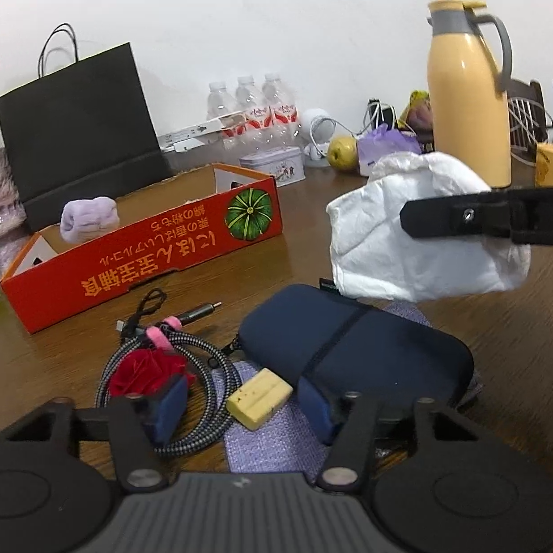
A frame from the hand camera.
Prompt: For a time-of-flight sensor at the lens, would the apple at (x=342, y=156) or the dark blue pouch return its echo earlier? Answer the apple or the dark blue pouch.
Response: the dark blue pouch

Prompt: If a cloth is pulled across the picture starting from the left edge, which gets covered first: the red fabric rose at (x=144, y=370) or the dark blue pouch?
Response: the red fabric rose

Prompt: Sorting items by how far they are from the camera, closest first, does the apple come after the small yellow block at (x=263, y=394)?
Response: yes

Prompt: Pushed sideways the short way to the frame's border, which border does the black paper bag at (x=77, y=130) hit, right or left?
Response: left

